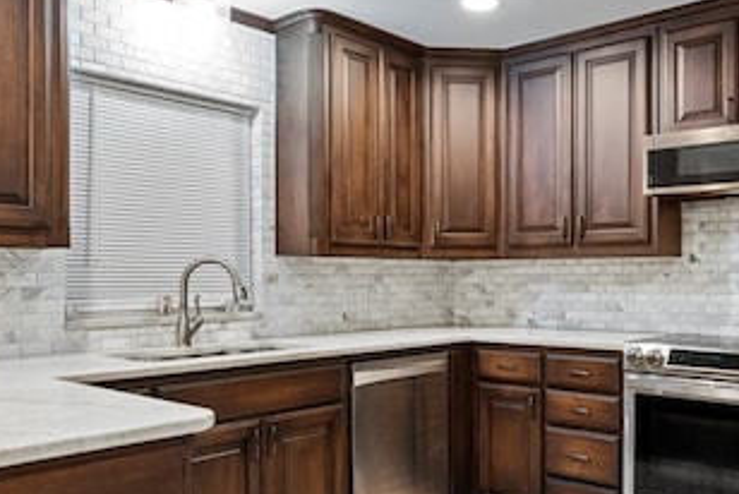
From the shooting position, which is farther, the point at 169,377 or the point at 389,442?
the point at 389,442

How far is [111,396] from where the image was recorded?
1.90 metres

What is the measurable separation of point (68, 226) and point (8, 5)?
0.73 m

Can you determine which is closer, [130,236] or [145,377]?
[145,377]

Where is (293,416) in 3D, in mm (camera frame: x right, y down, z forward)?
(-285, 671, 3012)

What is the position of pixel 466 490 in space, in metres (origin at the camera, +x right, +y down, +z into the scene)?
(0.50, 1.23, 3.72)

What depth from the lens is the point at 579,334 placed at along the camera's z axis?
3.68 metres

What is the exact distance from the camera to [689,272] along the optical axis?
3.65m

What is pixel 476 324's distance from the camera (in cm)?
453

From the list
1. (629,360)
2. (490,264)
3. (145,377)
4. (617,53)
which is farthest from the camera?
(490,264)

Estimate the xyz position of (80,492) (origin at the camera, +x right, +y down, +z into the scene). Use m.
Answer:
(-0.53, 0.46, 1.47)

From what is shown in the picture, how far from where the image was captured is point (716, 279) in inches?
140

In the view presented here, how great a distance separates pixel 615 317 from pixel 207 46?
2.45 m

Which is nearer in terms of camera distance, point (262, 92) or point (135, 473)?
point (135, 473)

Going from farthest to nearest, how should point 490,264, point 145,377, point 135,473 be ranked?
point 490,264 > point 145,377 > point 135,473

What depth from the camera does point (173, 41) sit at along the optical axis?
355cm

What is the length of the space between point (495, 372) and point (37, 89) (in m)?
2.24

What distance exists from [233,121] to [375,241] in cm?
90

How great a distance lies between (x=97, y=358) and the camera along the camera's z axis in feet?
9.49

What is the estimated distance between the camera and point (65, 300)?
10.5ft

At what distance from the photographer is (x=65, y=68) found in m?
2.82

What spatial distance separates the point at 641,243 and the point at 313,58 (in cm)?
183

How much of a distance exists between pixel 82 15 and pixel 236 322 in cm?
144
